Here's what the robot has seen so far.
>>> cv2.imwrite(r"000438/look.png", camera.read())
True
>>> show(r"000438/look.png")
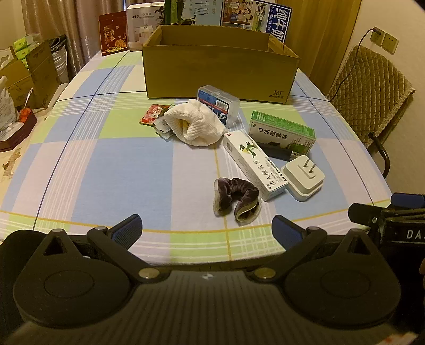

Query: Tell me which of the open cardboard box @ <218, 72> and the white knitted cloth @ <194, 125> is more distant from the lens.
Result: The open cardboard box
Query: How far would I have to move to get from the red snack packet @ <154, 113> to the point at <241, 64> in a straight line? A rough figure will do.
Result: About 207mm
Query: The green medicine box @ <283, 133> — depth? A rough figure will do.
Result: About 309mm
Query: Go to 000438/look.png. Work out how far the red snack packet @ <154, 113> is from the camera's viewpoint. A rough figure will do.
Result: About 374mm
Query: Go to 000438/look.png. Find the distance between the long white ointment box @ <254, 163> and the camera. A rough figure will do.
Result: About 290mm
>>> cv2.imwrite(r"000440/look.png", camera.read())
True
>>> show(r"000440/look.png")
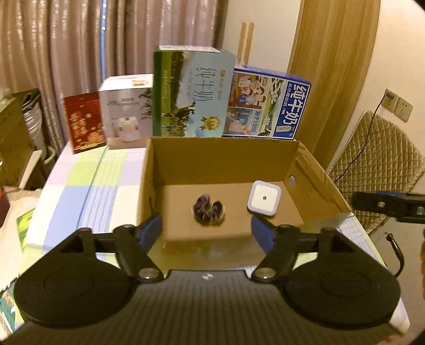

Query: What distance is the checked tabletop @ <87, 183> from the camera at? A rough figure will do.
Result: About 420mm
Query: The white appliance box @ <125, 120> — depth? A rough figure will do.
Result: About 481mm
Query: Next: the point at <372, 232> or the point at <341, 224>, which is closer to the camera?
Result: The point at <341, 224>
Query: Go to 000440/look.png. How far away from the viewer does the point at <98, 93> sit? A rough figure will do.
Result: About 430mm
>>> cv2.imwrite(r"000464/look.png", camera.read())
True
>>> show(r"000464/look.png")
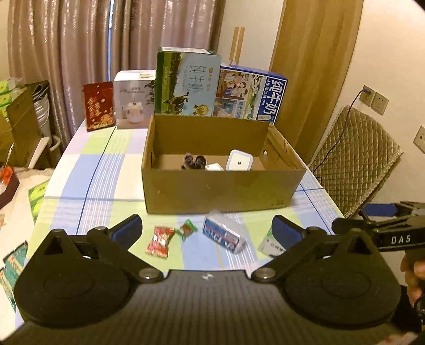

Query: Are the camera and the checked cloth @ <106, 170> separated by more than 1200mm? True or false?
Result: False
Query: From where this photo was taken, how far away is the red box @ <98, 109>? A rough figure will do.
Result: About 580mm
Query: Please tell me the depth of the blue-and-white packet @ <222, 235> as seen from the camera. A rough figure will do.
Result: About 359mm
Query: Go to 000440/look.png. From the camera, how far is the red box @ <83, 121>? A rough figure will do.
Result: About 452mm
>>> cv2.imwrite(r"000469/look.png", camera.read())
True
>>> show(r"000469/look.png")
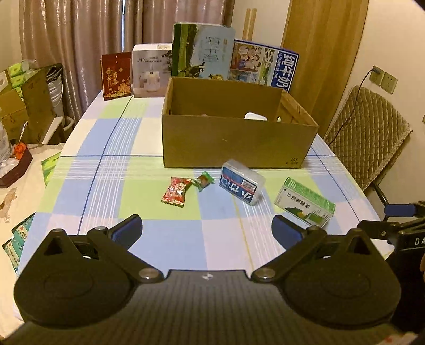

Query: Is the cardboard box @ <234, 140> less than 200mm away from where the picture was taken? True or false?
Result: False
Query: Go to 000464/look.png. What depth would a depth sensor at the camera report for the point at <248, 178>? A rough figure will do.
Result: About 376mm
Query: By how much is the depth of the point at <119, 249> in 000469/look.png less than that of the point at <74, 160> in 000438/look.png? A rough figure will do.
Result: 226mm
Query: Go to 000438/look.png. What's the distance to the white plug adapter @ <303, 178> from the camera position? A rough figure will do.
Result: About 276mm
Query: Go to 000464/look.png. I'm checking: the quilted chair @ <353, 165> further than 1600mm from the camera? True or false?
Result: False
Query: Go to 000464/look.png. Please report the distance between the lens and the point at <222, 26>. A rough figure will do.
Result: About 1195mm
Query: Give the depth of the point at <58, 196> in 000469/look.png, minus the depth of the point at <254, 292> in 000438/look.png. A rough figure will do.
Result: 275mm
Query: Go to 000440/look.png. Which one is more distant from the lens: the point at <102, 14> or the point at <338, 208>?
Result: The point at <102, 14>
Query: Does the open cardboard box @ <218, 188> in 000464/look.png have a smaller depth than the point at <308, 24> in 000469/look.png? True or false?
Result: True
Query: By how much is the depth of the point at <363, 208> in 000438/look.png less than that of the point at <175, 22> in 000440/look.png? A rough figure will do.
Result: 889mm
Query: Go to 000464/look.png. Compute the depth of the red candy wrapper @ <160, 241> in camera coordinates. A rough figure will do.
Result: About 353mm
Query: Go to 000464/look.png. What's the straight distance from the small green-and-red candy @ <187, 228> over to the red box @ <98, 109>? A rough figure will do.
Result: About 501mm
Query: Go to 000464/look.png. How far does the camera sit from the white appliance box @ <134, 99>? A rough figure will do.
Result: About 590mm
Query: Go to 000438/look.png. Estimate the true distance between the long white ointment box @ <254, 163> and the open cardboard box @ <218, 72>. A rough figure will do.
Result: About 222mm
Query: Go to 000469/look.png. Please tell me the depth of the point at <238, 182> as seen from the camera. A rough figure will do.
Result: About 370mm
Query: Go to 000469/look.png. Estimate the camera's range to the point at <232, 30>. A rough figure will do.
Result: About 542mm
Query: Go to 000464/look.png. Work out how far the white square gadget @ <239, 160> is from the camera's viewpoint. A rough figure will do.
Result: About 531mm
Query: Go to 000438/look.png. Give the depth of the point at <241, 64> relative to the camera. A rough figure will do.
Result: About 369mm
